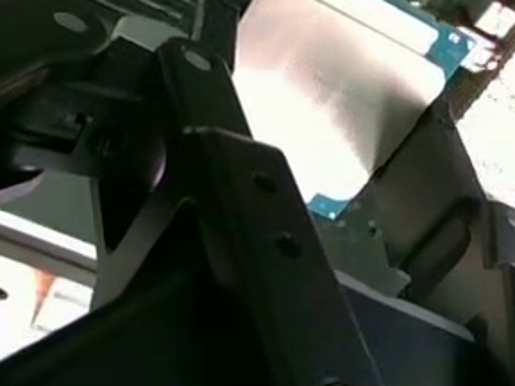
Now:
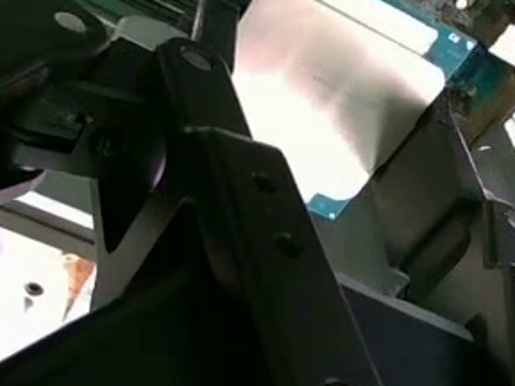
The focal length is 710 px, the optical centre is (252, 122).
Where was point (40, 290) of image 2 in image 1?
[5, 294]
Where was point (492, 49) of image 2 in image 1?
hidden
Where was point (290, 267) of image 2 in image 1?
on the gripper
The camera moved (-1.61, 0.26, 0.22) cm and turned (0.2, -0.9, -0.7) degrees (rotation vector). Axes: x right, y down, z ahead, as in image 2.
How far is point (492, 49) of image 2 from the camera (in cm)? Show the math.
In image 1: hidden, so can't triangulate
Depth by eye ≈ 32.6 cm
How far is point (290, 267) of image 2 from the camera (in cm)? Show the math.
In image 1: it moves with the camera, so can't triangulate
Depth by eye ≈ 7.7 cm
